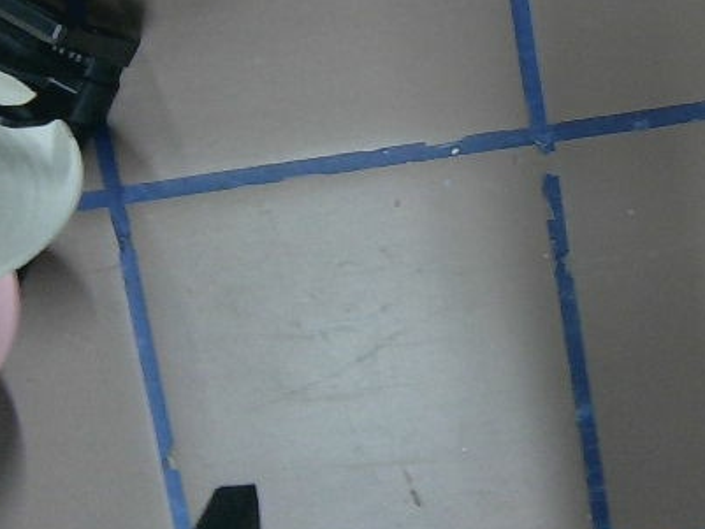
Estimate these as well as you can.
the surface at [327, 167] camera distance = 17.7 in
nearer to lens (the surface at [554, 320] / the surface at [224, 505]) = the surface at [224, 505]
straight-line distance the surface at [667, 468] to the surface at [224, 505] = 14.7 in
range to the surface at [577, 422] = 17.9 in
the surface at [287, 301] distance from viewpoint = 18.4 in
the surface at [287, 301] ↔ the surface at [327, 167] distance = 3.1 in
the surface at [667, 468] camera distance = 17.8 in
